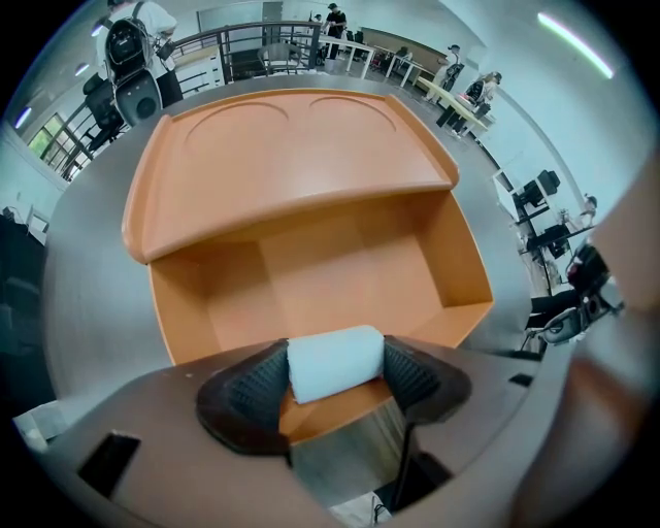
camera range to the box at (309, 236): 14.6 cm
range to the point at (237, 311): 12.0 cm
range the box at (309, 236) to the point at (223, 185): 8.5 cm
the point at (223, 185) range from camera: 7.9 cm
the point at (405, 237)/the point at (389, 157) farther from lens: the point at (405, 237)
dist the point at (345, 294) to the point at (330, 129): 14.7 cm
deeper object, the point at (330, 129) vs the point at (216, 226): the point at (330, 129)
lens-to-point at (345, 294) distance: 14.3 cm
